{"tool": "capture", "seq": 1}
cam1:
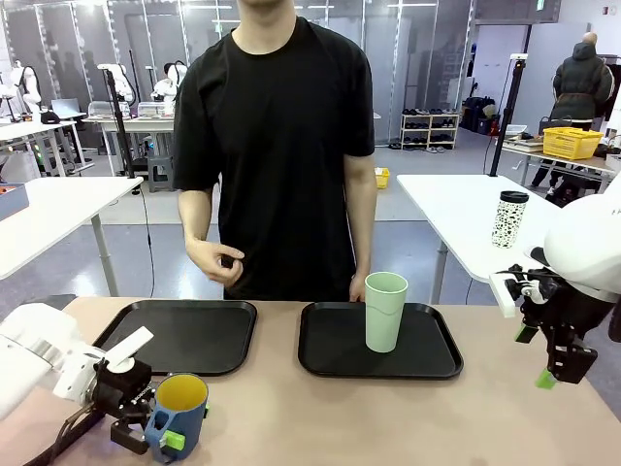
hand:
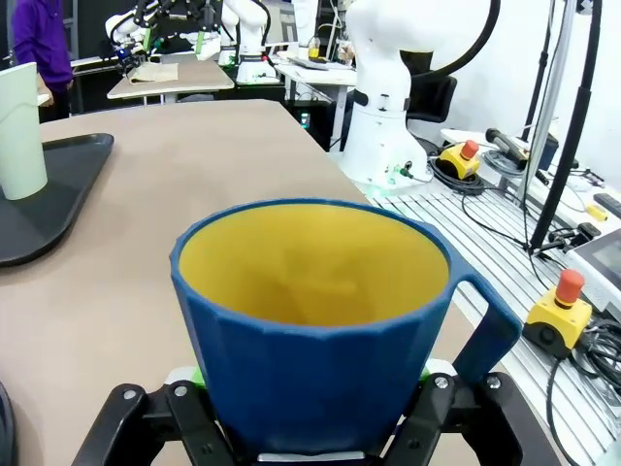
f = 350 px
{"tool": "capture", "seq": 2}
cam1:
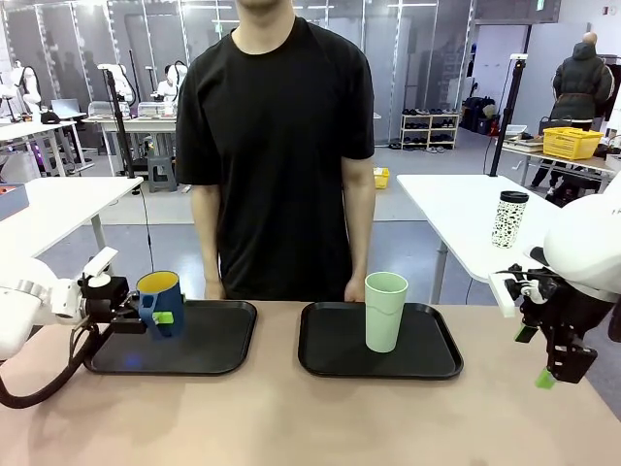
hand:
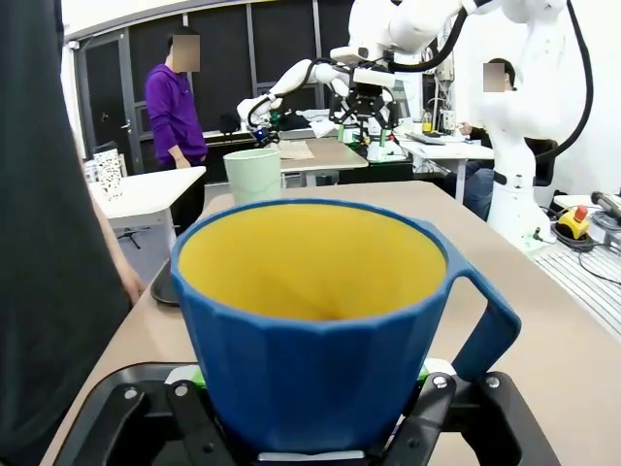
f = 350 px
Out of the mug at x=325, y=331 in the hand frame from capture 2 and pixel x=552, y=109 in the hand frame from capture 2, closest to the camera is the mug at x=325, y=331 in the hand frame from capture 2.
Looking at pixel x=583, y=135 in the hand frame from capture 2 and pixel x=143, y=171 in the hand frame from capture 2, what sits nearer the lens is pixel x=583, y=135 in the hand frame from capture 2.
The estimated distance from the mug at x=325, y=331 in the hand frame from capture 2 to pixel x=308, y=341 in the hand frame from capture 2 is 0.4 cm.
